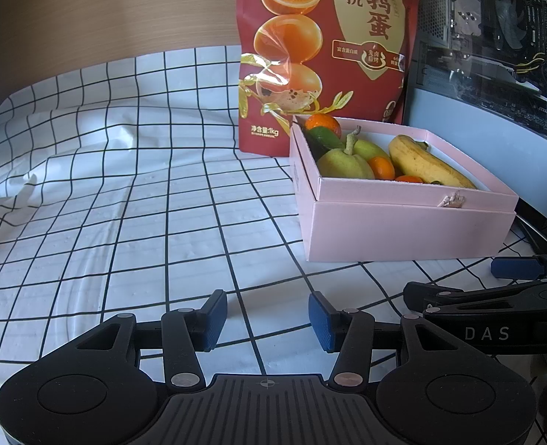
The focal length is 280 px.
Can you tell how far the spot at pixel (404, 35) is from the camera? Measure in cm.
30.2 cm.
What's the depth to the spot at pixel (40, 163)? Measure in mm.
287 mm.
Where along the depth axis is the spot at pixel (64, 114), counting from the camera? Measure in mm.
293 mm.
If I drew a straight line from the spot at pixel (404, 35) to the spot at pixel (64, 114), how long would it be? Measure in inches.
19.8 in.
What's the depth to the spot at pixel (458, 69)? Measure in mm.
334 mm.
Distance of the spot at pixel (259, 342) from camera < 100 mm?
No.
